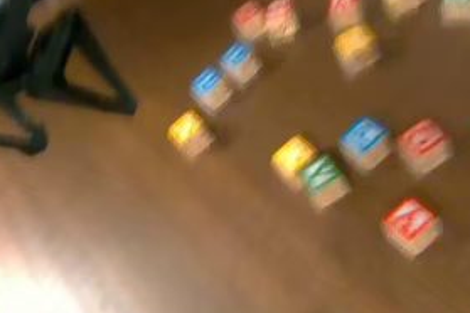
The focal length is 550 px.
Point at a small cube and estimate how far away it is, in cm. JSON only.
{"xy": [364, 140], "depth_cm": 49.6}
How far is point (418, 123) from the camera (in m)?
0.52
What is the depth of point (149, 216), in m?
0.59
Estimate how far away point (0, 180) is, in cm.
72.4
